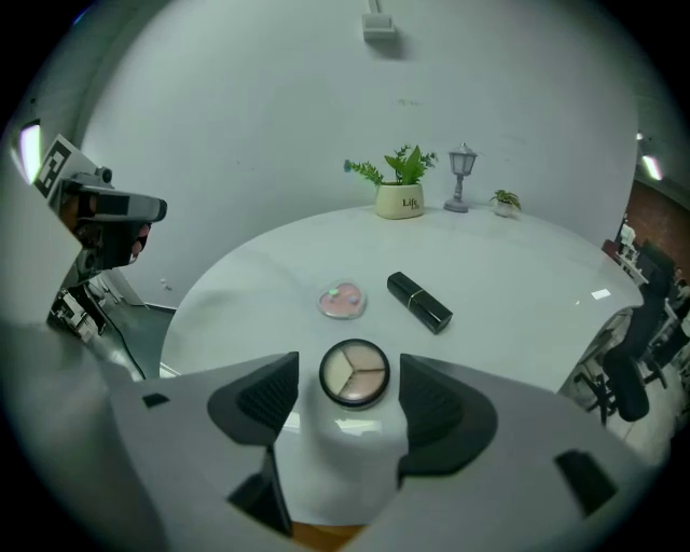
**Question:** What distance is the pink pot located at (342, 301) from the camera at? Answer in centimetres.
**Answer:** 17.6 centimetres

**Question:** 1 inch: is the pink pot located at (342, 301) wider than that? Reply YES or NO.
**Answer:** YES

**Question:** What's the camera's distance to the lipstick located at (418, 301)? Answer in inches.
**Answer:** 5.7 inches

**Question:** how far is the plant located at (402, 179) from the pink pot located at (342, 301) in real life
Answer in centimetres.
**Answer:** 34.3 centimetres

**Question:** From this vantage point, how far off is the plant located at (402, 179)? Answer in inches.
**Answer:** 13.9 inches

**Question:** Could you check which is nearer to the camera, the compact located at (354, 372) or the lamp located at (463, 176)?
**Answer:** the compact

